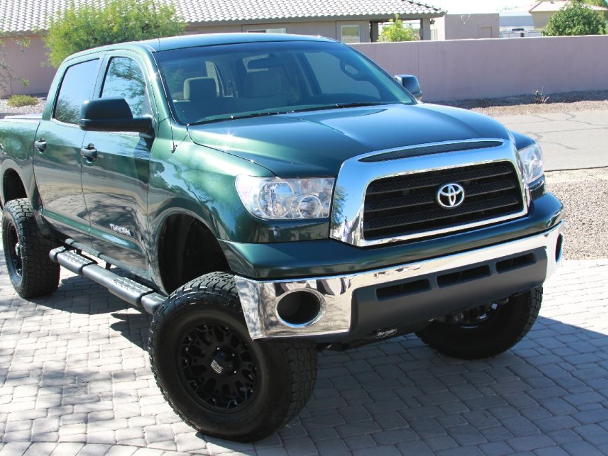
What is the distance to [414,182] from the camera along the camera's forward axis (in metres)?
3.78

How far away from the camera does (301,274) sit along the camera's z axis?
3537 millimetres

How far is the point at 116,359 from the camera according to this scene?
5.42 m

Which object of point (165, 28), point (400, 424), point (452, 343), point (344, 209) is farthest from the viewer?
point (165, 28)

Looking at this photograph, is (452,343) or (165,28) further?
(165,28)

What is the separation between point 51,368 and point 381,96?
2855 millimetres

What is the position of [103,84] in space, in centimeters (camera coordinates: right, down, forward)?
(-138, -99, 542)

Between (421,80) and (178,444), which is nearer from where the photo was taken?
(178,444)

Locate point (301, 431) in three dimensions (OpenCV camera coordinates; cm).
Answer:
(-1, 109, 424)

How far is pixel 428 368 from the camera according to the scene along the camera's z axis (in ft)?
16.7

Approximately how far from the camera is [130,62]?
5127 mm

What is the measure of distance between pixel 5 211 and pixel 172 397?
3369 mm

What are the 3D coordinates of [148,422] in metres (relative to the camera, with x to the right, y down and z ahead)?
(-0.87, 1.09, 4.40)

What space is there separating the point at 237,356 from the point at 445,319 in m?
1.19

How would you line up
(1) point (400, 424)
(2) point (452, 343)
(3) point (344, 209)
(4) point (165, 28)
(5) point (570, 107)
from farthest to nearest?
(4) point (165, 28) → (5) point (570, 107) → (2) point (452, 343) → (1) point (400, 424) → (3) point (344, 209)

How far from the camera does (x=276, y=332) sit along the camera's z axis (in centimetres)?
359

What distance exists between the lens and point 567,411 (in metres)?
4.32

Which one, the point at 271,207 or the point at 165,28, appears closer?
the point at 271,207

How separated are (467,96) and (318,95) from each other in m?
19.8

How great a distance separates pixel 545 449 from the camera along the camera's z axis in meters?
3.91

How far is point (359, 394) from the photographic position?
15.5ft

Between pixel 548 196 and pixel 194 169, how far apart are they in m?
1.96

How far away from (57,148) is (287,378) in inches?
116
